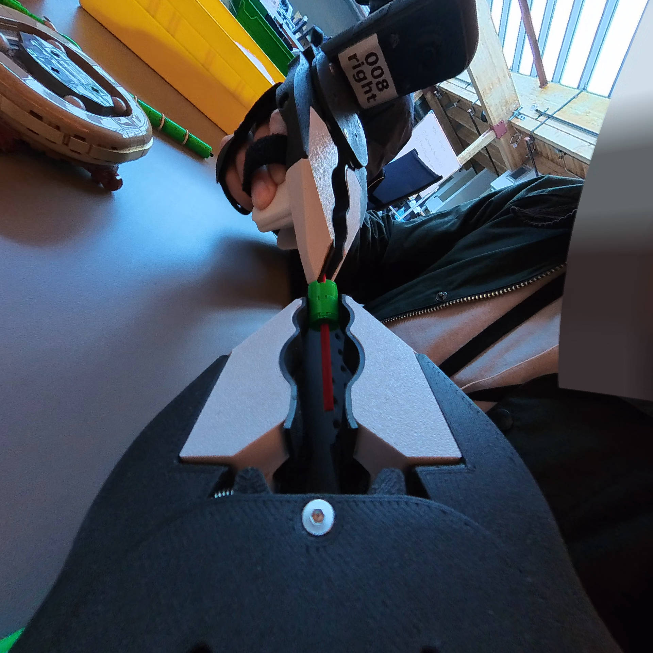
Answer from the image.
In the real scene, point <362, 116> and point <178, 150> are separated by 81.4 cm, point to point.
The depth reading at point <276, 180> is 17.0 cm.
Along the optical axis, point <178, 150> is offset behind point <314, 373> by 6.6 cm.
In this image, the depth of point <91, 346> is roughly 15.0 cm.
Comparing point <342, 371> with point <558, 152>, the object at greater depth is point <558, 152>.
